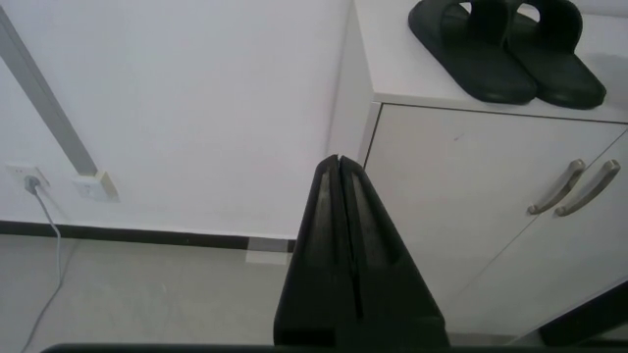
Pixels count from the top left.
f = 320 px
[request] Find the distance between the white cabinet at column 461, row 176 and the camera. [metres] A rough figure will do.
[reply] 0.29 metres.
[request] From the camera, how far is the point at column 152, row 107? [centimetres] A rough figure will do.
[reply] 52 centimetres.
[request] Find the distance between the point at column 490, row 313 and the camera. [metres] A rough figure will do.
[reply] 0.56 metres.
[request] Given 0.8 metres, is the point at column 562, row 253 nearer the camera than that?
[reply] Yes.
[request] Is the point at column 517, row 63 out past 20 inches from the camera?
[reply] No.
